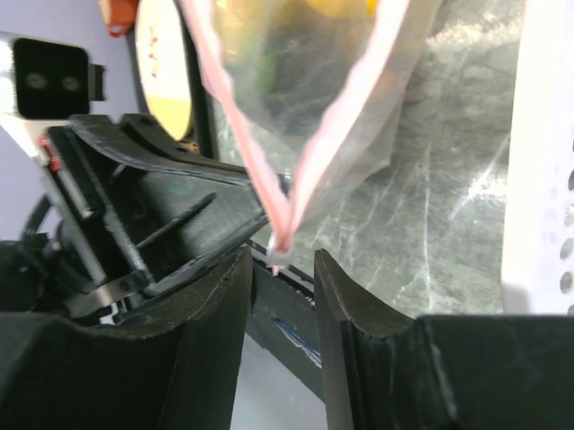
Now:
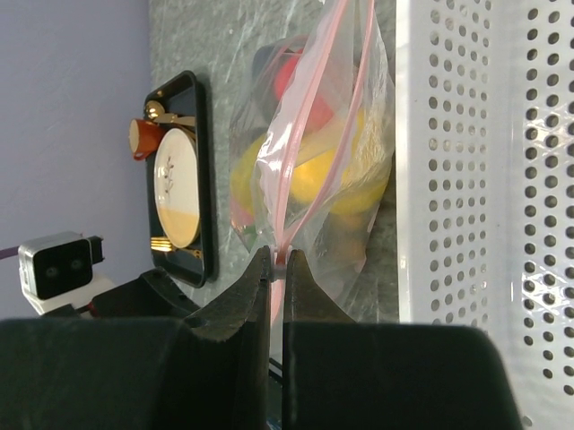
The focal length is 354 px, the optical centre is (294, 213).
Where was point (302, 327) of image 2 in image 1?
on the gripper
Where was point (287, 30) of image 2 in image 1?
out of view
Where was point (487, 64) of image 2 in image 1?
out of view
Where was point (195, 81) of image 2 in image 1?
out of view
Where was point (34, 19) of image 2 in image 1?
out of view
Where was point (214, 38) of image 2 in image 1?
out of view
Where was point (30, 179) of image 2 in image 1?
out of view
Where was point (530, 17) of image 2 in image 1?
out of view
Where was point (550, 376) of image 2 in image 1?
out of view
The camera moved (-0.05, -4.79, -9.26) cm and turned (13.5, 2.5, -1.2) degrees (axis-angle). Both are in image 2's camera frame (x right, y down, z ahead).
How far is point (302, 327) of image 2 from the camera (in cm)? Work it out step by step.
In image 1: it moves with the camera, so can't triangulate
Estimated depth ≈ 3.4 cm
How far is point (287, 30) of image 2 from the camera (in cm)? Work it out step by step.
In image 1: out of view, so can't triangulate
Estimated depth ≈ 38.8 cm
